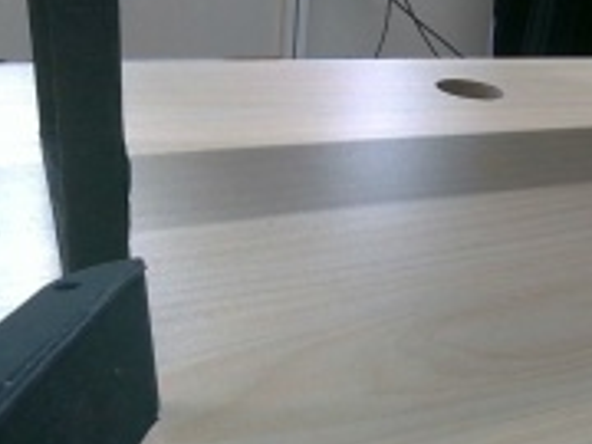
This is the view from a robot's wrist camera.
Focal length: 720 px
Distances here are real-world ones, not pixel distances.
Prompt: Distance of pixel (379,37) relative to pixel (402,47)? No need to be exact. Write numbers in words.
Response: six centimetres

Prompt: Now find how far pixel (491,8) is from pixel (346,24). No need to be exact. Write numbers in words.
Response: thirty-three centimetres

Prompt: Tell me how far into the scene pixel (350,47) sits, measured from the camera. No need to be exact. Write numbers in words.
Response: one hundred forty-eight centimetres

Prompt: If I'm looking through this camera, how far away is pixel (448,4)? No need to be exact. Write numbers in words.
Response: one hundred forty-nine centimetres

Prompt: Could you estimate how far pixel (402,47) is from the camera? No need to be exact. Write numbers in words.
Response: one hundred fifty-one centimetres

